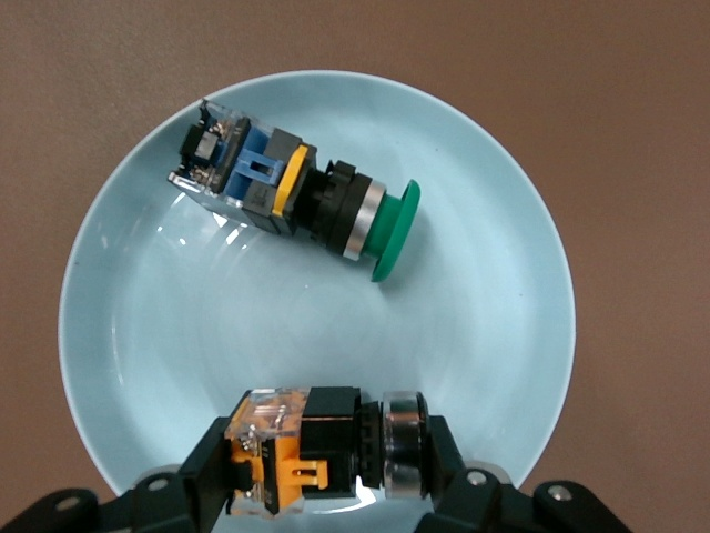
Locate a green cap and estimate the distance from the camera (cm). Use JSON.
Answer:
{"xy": [396, 231], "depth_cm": 14.2}

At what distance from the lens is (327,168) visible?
147mm

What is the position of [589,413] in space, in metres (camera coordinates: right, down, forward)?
(0.098, 0.060, 0.181)

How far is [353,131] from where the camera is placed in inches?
6.75

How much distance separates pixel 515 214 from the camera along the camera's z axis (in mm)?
168

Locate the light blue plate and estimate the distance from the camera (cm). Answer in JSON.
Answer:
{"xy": [477, 334], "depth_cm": 17.5}

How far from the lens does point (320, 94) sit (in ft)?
0.532

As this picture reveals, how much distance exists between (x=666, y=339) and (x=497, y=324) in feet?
0.255

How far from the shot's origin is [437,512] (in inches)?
3.61

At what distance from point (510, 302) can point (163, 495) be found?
0.448 feet

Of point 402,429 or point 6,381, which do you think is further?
point 6,381

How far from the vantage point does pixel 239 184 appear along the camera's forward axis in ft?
0.462

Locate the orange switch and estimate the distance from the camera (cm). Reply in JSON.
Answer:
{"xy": [316, 453], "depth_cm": 13.8}

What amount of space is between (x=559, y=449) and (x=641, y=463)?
37mm

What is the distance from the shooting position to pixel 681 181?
18.8 cm

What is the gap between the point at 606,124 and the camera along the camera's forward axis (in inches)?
7.33

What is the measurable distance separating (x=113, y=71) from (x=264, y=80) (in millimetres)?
68

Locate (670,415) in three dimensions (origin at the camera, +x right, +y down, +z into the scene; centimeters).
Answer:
(13.5, 6.2, 18.4)

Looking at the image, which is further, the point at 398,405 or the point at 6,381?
the point at 6,381
